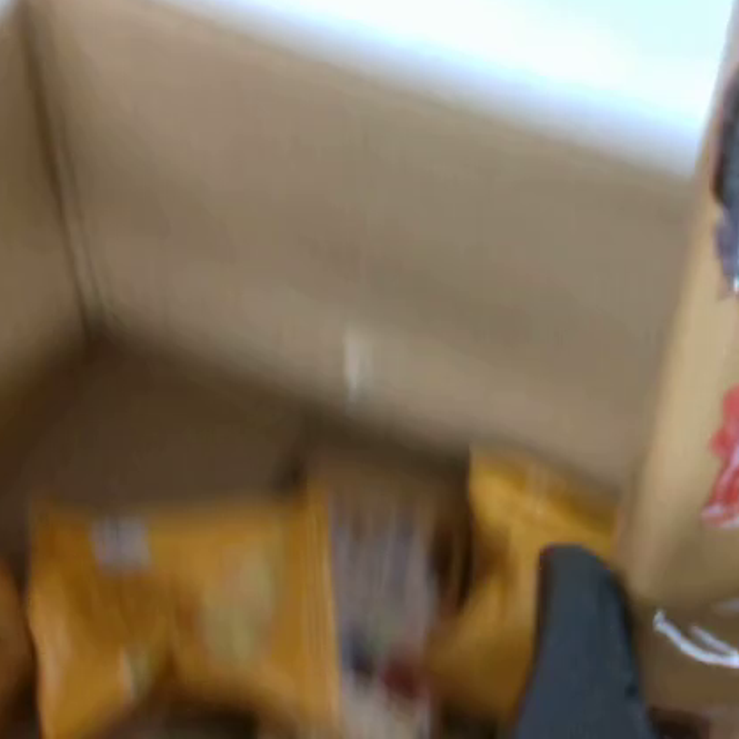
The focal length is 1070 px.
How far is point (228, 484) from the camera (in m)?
0.375
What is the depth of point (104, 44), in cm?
26.8
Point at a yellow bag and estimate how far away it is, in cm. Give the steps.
Position in the image: (203, 607)
Opposite edges: (31, 629), (332, 610)
Span in the image = √((332 − 31)² + (629 − 610)²) = 302 px
Physical span ≈ 8.7 cm
Distance from the camera = focal length × physical span / span in the image = 1070 × 8.7 / 302 = 30.8 cm
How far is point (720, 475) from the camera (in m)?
0.099
